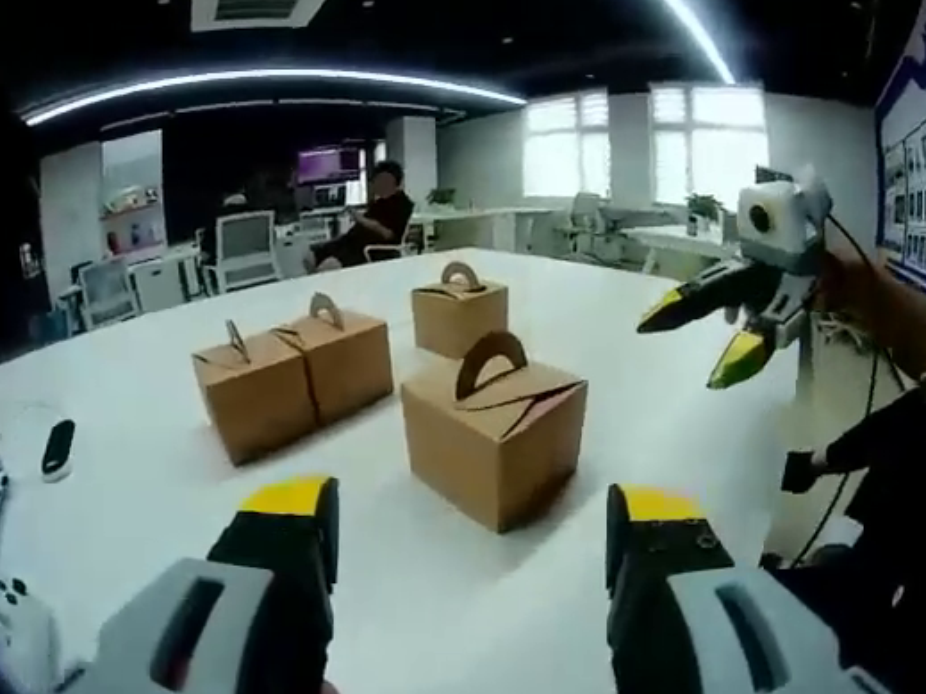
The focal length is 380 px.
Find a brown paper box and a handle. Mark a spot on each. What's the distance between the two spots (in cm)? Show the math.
Brown paper box: at (493, 434), depth ≈ 20.1 cm
Handle: at (496, 345), depth ≈ 25.1 cm
Gap in the image plane ≈ 4.6 cm
Depth gap = 25.1 − 20.1 = 5.0 cm
Total distance = √(gap in the image plane² + depth gap²) = √(4.6² + 5.0²) = 6.8 cm
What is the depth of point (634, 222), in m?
4.37
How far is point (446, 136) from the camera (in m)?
6.43
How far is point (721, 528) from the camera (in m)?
0.19
